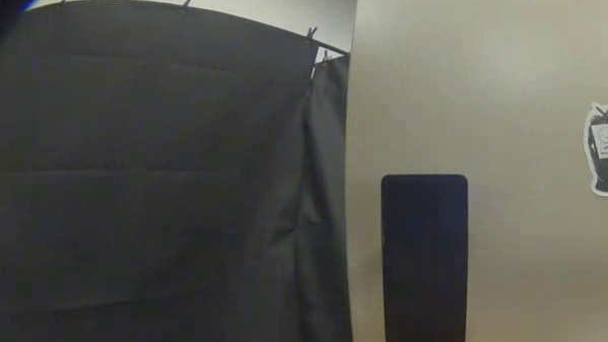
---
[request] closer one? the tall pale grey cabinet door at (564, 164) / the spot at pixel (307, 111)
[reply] the tall pale grey cabinet door at (564, 164)
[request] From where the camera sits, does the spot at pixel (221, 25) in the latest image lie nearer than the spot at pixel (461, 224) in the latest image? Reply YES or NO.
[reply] NO
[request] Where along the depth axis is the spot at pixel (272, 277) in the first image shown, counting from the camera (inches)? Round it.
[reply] 40 inches
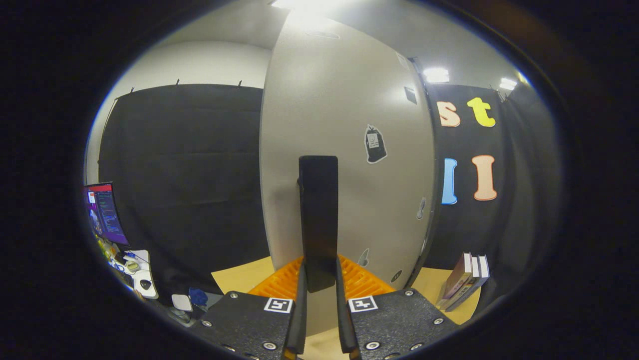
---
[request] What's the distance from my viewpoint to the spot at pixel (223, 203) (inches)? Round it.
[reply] 39 inches
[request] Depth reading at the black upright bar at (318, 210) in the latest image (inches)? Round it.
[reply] 4 inches
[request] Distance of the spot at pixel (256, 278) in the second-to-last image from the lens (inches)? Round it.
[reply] 40 inches
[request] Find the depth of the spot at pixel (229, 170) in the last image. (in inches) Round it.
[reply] 40 inches
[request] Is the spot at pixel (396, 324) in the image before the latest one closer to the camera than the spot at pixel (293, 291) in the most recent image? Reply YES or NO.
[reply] NO
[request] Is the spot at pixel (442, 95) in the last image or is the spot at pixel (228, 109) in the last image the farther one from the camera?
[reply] the spot at pixel (228, 109) in the last image
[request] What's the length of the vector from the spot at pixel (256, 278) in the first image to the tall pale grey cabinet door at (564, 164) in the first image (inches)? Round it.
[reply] 39 inches
